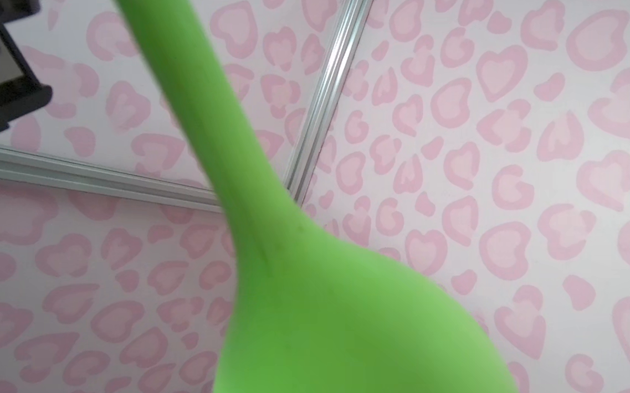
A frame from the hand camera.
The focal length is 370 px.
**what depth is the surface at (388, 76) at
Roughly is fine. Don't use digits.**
twenty-five inches

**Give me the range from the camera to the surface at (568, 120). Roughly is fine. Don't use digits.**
seventeen inches

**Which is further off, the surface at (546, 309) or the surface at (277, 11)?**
the surface at (277, 11)

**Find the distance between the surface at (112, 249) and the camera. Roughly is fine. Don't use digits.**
twenty-four inches

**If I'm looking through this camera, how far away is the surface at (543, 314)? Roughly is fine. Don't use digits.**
sixteen inches

